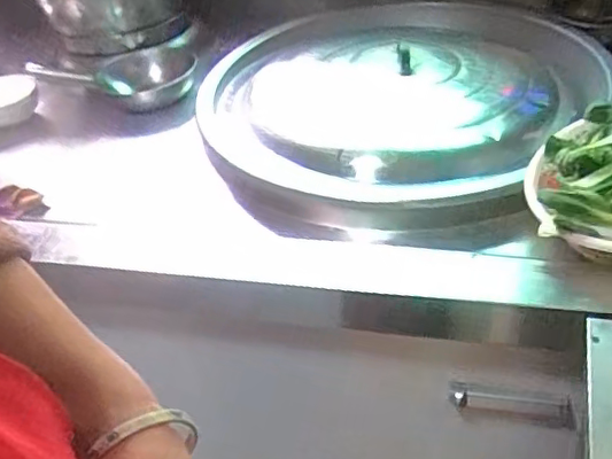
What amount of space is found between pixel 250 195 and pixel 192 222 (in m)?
0.326

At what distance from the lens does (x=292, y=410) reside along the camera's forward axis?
1.033 m

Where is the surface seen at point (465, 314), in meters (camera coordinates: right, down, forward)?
(0.196, 0.105, 0.781)

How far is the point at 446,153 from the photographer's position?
1.029 m

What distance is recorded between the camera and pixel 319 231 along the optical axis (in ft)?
3.211

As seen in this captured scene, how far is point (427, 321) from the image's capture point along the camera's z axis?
2.651 feet

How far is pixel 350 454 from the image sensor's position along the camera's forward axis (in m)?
1.073

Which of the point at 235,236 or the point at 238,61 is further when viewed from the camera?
the point at 238,61

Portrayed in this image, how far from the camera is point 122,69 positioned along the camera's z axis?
1423mm

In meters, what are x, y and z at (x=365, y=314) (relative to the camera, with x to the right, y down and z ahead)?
(0.077, 0.109, 0.826)

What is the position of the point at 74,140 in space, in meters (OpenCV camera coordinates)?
(-0.479, -0.187, 1.412)

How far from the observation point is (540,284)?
783mm

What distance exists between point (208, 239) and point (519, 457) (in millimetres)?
694

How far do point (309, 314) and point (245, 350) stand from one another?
0.148m

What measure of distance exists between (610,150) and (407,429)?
521 millimetres

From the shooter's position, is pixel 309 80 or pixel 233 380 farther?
pixel 309 80

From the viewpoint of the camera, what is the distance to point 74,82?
4.500 ft

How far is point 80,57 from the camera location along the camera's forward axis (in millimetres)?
1485

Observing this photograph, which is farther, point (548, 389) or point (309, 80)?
point (309, 80)

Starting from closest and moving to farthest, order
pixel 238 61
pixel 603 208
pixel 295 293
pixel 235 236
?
pixel 603 208 < pixel 295 293 < pixel 235 236 < pixel 238 61

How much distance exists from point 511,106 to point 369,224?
1.294 ft

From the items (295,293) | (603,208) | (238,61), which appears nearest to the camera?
(603,208)

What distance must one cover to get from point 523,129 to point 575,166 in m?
0.230
